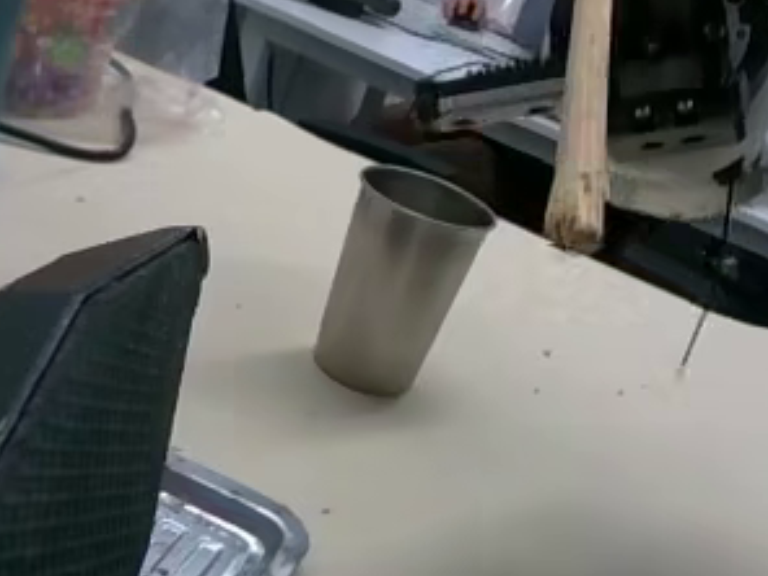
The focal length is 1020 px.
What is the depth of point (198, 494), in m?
0.318
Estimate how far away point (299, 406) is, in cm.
41.0
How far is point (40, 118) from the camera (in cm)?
58.7
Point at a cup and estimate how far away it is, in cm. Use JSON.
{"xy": [403, 276], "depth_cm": 42.5}
